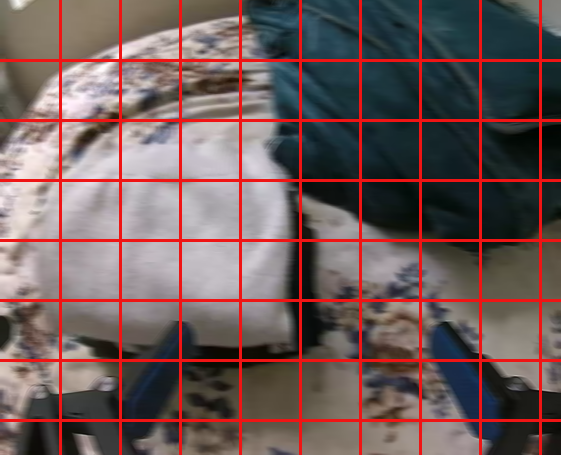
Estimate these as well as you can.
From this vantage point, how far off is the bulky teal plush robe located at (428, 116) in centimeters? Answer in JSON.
{"answer_cm": 30.6}

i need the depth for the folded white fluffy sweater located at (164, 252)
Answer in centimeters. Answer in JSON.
{"answer_cm": 24.1}

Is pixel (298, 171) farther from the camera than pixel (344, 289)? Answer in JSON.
{"answer": true}

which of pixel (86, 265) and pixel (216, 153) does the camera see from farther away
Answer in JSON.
{"answer": "pixel (216, 153)"}

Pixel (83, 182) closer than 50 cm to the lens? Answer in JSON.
{"answer": true}

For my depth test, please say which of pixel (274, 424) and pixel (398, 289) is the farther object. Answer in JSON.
{"answer": "pixel (398, 289)"}

